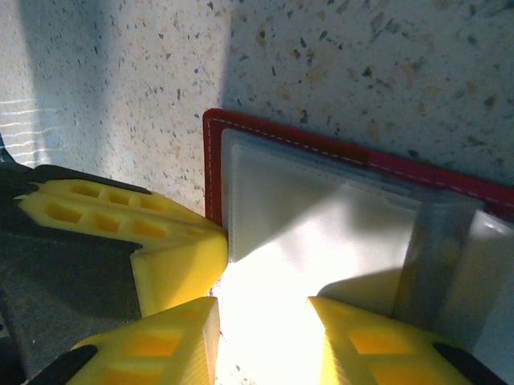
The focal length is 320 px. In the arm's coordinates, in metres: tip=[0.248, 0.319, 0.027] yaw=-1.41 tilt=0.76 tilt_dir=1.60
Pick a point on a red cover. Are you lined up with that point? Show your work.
Red cover: at (499, 196)
Where the gripper would land if lowered vertically: (285, 294)
Gap right in the image: about 0.046 m
Gap up in the image: about 0.044 m
Image right, in the arm's axes = (cos(yaw), sin(yaw)) = (cos(-1.41), sin(-1.41)) = (0.160, -0.987)
Image up, in the arm's axes = (-sin(yaw), cos(yaw)) = (0.987, 0.160)
Move = gap right * image right + gap up * image up = 0.046 * (0.160, -0.987) + 0.044 * (0.987, 0.160) = (0.051, -0.038) m
Goal = tip + move = (0.248, 0.319) + (0.051, -0.038) = (0.299, 0.281) m
Distance to move = sqrt(0.051^2 + (-0.038)^2) = 0.064 m
Lined up (within 0.02 m)? 0.064 >= 0.02, so no
